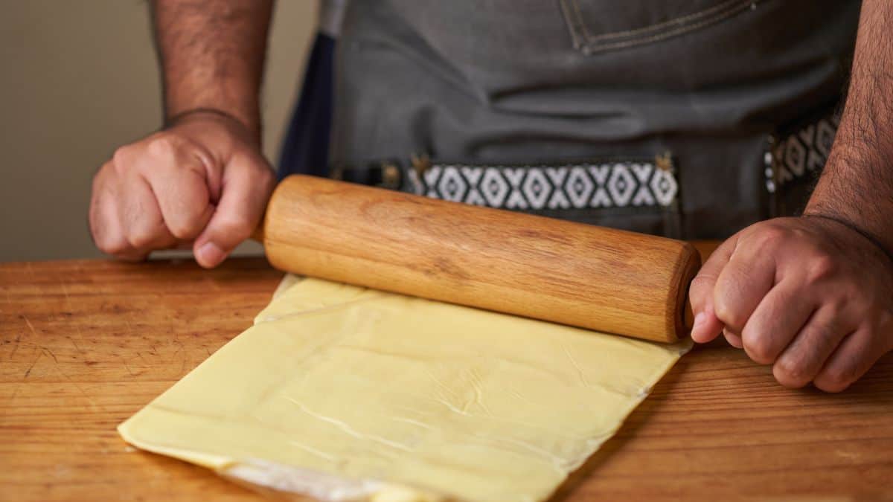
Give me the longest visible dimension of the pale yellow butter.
Around 11 inches
